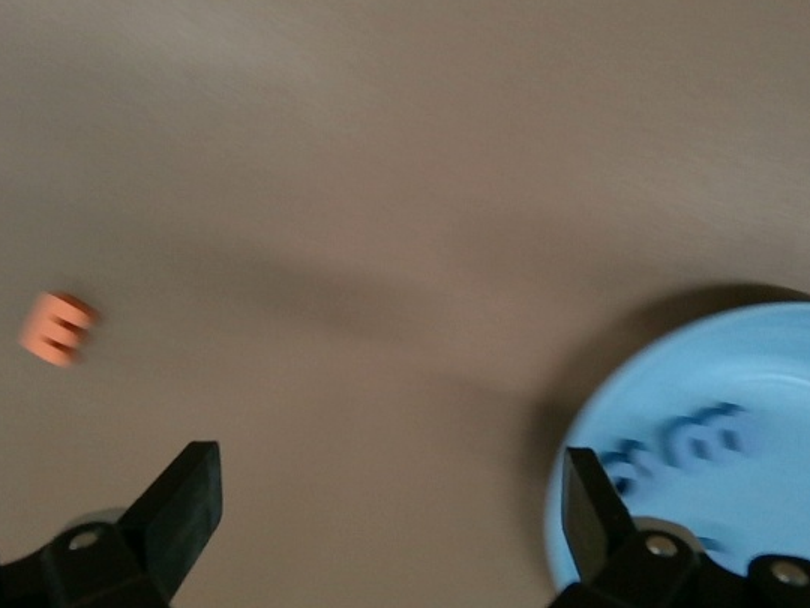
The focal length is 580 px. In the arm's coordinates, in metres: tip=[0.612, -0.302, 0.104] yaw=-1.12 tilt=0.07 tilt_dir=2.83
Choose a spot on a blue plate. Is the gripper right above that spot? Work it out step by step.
Blue plate: pixel (752, 428)
Where the gripper would land: (418, 354)
Gap right in the image ≈ 0.151 m
Gap up in the image ≈ -0.032 m
Image right, in the arm's axes = (cos(yaw), sin(yaw)) = (cos(-1.12), sin(-1.12)) = (0.436, -0.900)
Image up, in the arm's axes = (-sin(yaw), cos(yaw)) = (0.900, 0.436)
Move = gap right × image right + gap up × image up = 0.151 × (0.436, -0.900) + (-0.032) × (0.900, 0.436) = (0.037, -0.150) m
Target = tip + move = (0.612, -0.302) + (0.037, -0.150) = (0.649, -0.452) m
Distance to move = √(0.037² + (-0.150)²) = 0.154 m
Lined up (within 0.02 m)? 0.154 ≥ 0.02, so no
